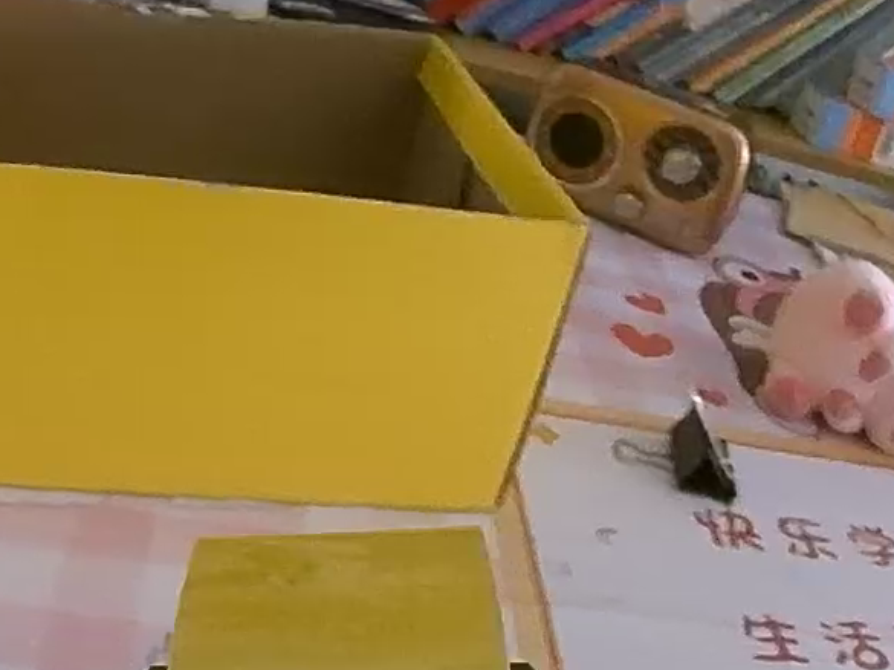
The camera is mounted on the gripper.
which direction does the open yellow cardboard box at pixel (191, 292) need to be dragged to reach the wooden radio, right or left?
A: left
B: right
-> B: right
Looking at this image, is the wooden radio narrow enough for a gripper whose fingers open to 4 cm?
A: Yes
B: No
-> B: No
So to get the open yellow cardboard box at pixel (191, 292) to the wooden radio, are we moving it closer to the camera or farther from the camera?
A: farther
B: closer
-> A: farther
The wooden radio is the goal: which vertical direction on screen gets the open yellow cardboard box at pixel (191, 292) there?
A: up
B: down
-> A: up
